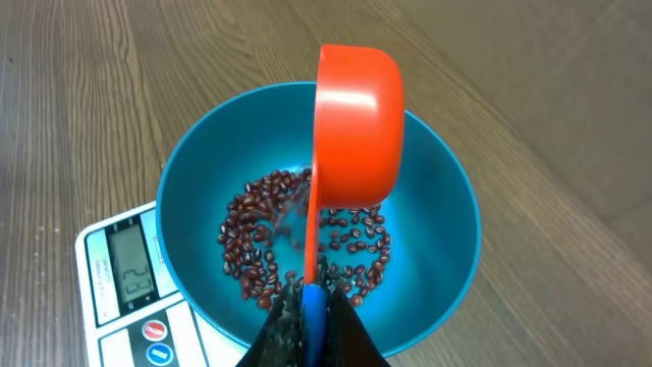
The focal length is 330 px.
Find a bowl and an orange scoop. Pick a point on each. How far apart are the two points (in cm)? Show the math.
Bowl: pixel (248, 141), depth ≈ 22.4 cm
Orange scoop: pixel (359, 103), depth ≈ 10.2 cm
Offset in the image plane ≈ 6.2 cm
Depth offset = 22.4 - 10.2 = 12.2 cm
Total distance = √(offset in the image plane² + depth offset²) = √(6.2² + 12.2²) = 13.7 cm
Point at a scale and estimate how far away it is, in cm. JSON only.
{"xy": [146, 329], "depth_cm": 20.0}
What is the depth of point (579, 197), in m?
0.336
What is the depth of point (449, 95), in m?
0.401
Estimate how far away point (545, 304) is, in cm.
26.6
